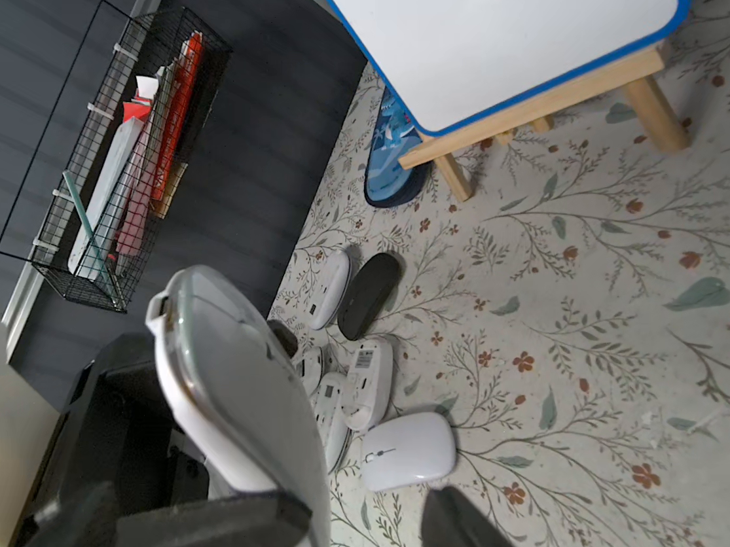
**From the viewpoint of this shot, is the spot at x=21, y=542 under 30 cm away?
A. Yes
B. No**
A.

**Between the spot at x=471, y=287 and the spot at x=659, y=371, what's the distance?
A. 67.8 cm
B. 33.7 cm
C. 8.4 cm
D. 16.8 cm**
D.

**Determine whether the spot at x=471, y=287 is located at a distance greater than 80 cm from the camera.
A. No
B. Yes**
A.

